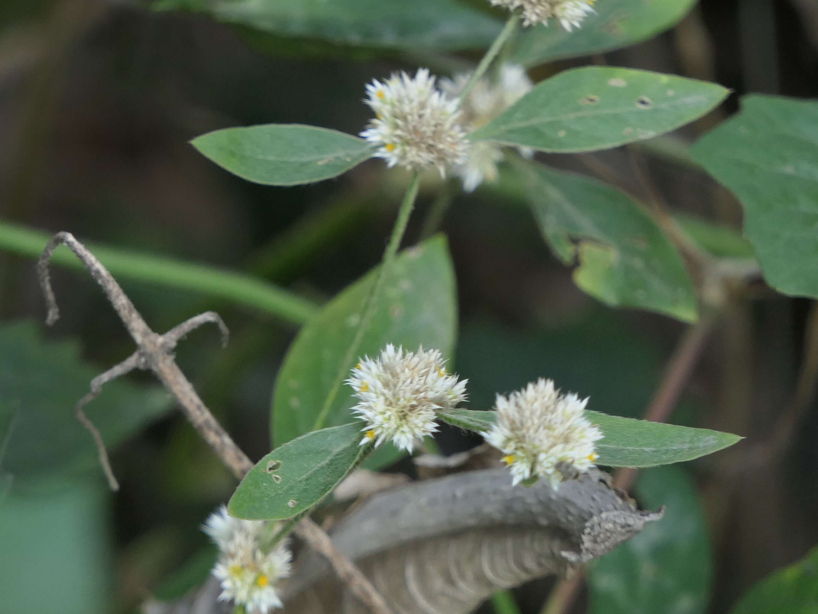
Weighing the spot at pixel (48,554) against the pointed oval leaf at (599,108) for camera distance, the nearer is the spot at pixel (48,554).
The distance between the lens and the bare branch fork is 18 centimeters.
The straight-line distance between the pointed oval leaf at (599,108) and the bare branch fork at (239,465) is 6 centimeters.
